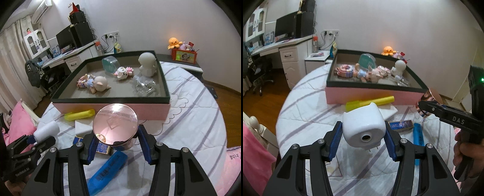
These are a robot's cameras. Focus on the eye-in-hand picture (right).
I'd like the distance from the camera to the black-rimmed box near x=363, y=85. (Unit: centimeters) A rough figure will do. 18
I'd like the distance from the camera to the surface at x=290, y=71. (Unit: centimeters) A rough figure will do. 91
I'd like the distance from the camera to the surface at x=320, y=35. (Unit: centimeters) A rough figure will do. 106
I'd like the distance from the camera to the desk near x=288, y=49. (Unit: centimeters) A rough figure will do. 70
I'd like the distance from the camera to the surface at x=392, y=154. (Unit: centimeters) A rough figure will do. 6
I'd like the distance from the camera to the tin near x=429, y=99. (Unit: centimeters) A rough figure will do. 14
